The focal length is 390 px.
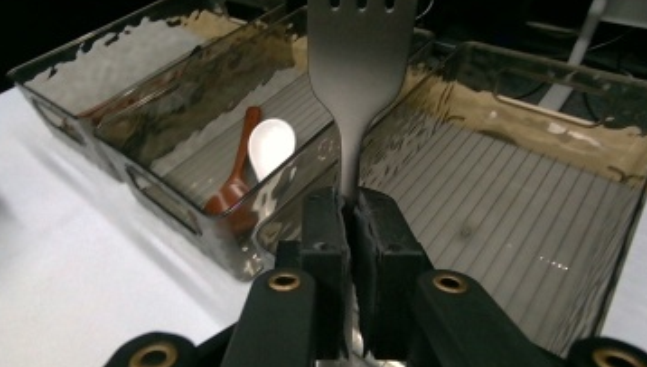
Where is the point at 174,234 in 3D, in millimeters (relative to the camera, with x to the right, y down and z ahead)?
(-121, 41, 313)

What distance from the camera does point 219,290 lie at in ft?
0.90

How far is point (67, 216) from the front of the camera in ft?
1.11

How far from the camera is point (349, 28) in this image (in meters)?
0.08

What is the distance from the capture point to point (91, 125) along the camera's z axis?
0.31 metres

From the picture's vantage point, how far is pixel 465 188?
1.056 feet

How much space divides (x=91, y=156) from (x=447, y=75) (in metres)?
0.34

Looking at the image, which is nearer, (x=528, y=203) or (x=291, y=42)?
(x=528, y=203)

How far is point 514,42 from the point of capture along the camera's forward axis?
1.41 meters

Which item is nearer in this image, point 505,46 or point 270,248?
point 270,248

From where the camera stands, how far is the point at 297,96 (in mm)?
436

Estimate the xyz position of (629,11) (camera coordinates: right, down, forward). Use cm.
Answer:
(97.3, -54.7, 130.1)

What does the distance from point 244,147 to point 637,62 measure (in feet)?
5.71

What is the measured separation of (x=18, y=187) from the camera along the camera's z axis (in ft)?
1.22

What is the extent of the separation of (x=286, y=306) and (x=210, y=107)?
1.193 feet

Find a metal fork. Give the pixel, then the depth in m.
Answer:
(362,55), 0.081 m

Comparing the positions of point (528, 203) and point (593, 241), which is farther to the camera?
point (528, 203)

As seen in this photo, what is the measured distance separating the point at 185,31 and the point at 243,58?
0.17 m
